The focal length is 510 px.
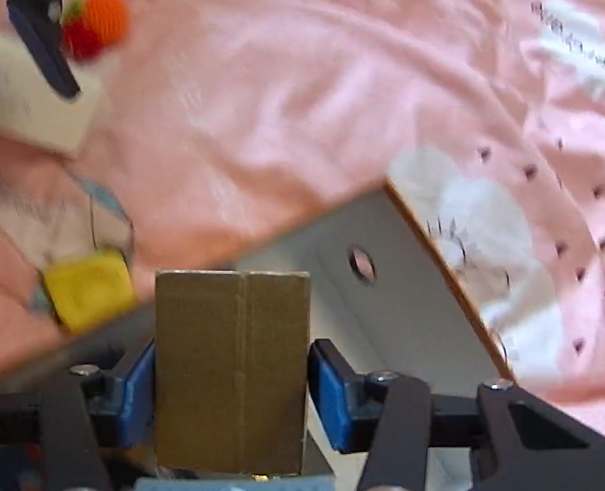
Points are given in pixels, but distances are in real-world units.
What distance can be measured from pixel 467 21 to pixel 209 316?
1.254ft

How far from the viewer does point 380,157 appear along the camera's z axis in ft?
1.170

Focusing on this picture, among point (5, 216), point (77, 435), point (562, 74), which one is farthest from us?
point (562, 74)

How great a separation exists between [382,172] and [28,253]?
0.237 m

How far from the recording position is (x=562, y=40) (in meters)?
0.416

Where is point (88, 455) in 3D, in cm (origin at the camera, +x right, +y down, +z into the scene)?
(-2.9, 3.0, 6.5)

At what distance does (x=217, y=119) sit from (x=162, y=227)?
8.3cm

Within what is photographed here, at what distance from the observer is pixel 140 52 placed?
33.8 cm

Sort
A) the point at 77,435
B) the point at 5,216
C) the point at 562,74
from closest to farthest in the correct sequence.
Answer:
the point at 77,435
the point at 5,216
the point at 562,74

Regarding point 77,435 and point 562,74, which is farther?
point 562,74

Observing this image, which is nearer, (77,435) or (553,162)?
(77,435)

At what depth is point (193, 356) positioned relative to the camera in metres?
0.118

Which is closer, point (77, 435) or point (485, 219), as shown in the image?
point (77, 435)

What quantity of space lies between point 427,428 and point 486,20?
0.418 m

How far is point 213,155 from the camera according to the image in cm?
33.6

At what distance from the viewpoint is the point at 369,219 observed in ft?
1.039

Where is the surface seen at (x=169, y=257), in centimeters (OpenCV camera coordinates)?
(-8.0, 0.8, 31.0)

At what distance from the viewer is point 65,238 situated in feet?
0.986

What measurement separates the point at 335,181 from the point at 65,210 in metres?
0.176

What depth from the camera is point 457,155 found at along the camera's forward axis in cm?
36.6

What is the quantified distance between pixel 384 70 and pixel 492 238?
5.79 inches

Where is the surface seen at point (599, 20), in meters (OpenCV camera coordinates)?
(0.312, -0.222, 0.439)

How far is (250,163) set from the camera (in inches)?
13.52
